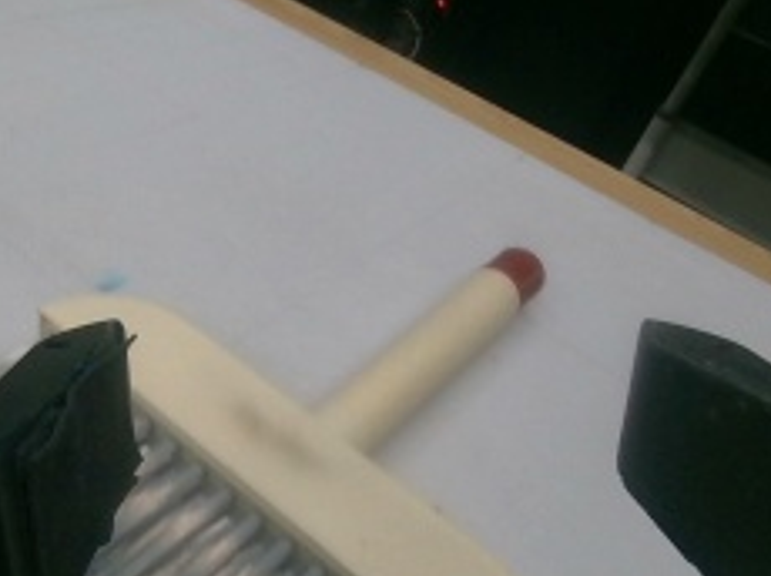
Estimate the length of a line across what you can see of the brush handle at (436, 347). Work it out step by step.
Physical span ≈ 2.0 cm
Edges: (416, 325), (456, 370)
Span in the image = √((456 - 416)² + (370 - 325)²) = 60 px
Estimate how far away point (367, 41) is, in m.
0.547
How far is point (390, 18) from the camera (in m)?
1.816
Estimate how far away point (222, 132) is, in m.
0.348
